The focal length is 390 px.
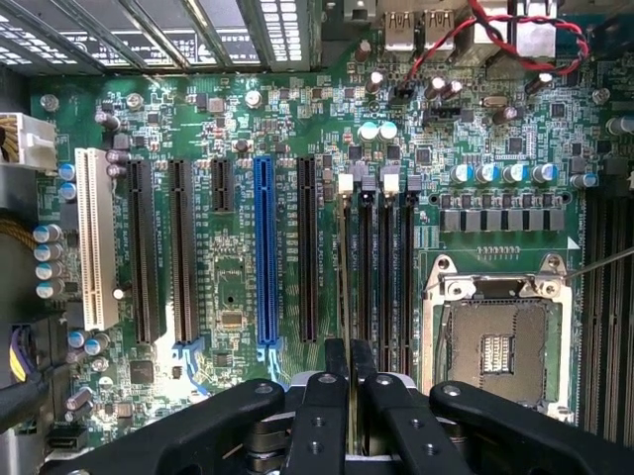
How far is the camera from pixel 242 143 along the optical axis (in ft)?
0.629

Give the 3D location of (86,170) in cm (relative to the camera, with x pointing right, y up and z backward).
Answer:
(-10.7, 3.3, -18.1)

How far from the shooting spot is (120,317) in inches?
7.88

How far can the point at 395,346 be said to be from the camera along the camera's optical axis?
20.0 cm

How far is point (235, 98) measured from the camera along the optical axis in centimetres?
19.3

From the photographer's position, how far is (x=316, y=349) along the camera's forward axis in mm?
202

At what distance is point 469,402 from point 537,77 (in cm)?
16.0

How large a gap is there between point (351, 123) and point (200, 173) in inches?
3.12

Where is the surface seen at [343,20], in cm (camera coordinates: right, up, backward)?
(1.2, 10.0, -17.3)

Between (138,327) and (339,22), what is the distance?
173 millimetres

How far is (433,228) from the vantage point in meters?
0.197

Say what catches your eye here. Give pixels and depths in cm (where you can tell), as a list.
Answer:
- empty processor socket [495, 346]: 19.9 cm
- ram [344, 298]

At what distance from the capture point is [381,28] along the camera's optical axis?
183mm

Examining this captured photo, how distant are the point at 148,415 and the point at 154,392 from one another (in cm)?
1.3

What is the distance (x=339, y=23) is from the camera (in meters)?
0.176
